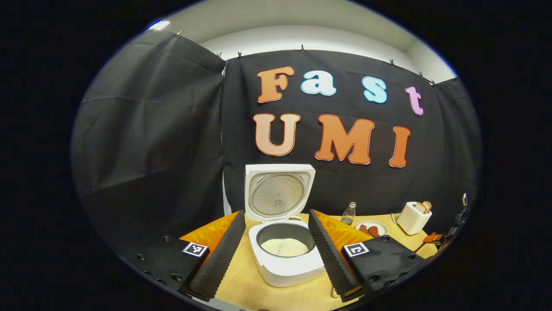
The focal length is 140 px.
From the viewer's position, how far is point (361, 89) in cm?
67.4

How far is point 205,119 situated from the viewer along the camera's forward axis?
2.724 feet

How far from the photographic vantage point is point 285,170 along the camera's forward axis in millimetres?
406

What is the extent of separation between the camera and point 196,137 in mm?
775

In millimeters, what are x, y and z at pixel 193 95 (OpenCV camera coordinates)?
(-523, -446, 693)

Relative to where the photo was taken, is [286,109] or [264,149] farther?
[264,149]

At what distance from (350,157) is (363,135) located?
18.0cm

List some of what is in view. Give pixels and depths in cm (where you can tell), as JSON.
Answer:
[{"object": "dark inner pot", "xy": [284, 247], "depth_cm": 41.5}, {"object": "white rice cooker", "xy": [286, 270]}]

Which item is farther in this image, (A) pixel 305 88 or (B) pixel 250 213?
(A) pixel 305 88

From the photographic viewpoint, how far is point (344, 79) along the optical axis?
69.9 cm

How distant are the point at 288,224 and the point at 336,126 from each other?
664mm

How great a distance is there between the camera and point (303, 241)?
16.81 inches

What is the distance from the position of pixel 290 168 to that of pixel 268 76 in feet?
2.712

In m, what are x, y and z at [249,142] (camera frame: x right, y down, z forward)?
(-0.187, -0.117, 0.973)

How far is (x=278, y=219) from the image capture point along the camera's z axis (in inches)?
18.64

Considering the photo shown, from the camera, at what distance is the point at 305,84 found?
2.569 ft

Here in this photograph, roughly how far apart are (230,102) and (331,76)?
0.776 meters

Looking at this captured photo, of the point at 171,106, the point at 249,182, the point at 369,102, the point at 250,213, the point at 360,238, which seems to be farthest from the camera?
the point at 369,102
